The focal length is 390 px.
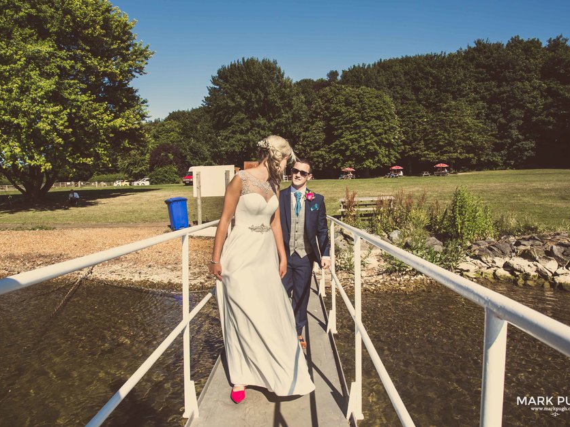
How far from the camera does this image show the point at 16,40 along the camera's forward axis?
66.6 ft

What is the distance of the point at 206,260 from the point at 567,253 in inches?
343

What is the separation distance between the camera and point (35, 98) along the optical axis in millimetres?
19232

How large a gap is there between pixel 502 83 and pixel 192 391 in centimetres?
7196

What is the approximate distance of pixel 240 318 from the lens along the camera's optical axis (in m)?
3.08

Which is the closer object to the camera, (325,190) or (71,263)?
(71,263)

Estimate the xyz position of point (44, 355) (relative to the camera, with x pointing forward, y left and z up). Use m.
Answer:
(5.33, 3.39, -2.01)

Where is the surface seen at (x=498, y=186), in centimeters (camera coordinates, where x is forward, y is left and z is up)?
(2591, -1363, 170)

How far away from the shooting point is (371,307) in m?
7.31

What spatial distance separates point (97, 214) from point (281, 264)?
19.0 meters

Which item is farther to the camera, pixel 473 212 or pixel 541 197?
pixel 541 197

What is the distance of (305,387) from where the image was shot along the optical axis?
3.00 meters

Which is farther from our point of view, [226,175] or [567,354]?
[226,175]

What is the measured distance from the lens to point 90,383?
15.3 ft

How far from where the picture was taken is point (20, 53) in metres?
19.8

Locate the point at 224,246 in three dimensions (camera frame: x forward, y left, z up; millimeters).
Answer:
(3263, 510, -281)

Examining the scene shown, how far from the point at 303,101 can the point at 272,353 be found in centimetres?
5194

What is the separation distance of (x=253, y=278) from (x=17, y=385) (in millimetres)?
3756

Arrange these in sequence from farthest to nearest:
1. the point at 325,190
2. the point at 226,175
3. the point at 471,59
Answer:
the point at 471,59, the point at 325,190, the point at 226,175

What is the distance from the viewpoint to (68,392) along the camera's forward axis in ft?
14.7

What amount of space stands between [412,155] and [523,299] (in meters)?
52.4

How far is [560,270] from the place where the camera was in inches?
351

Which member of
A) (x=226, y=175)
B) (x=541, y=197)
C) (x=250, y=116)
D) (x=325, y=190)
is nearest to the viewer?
(x=226, y=175)
